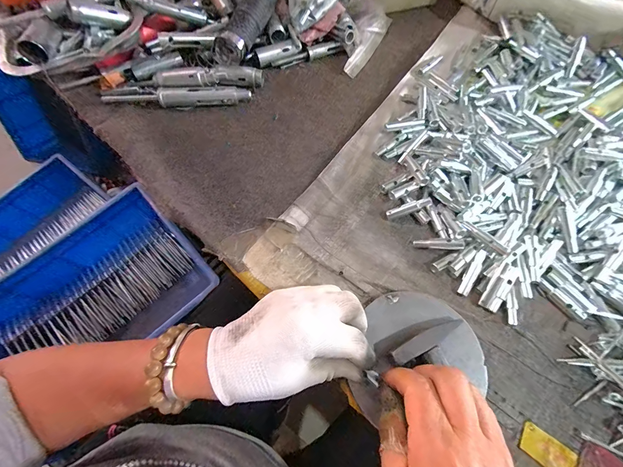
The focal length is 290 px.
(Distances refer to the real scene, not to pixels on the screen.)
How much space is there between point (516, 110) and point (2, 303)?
0.881 meters

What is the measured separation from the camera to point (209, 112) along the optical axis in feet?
1.320

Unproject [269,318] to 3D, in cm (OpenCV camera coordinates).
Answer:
(-3.4, 6.9, 23.7)

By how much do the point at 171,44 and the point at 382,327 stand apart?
459 millimetres

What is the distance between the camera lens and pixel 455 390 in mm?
198

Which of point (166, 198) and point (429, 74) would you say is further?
point (429, 74)

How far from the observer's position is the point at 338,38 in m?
0.445

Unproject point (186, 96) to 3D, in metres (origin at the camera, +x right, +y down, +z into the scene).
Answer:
(-0.171, -0.189, 0.400)

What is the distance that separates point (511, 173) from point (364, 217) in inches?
7.51

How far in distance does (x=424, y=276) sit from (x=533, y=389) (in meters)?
0.138

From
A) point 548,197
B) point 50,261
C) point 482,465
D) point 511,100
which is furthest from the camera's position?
point 50,261

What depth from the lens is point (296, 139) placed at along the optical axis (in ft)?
1.285

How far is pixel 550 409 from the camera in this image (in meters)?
0.264

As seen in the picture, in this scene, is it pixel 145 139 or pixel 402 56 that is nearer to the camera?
pixel 145 139

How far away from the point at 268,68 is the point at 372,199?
26.2cm

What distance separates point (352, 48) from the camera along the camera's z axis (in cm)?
44.3

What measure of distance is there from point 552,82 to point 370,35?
27.3cm

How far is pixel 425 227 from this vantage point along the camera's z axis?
1.110 ft

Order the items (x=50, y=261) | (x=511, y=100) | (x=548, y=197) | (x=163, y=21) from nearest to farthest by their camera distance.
(x=548, y=197) → (x=511, y=100) → (x=163, y=21) → (x=50, y=261)

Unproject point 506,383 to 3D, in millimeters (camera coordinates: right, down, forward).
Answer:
(183, 141, 273)

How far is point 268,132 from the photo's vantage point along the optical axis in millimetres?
398

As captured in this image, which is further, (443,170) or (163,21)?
(163,21)

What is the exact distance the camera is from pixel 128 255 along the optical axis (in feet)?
1.998
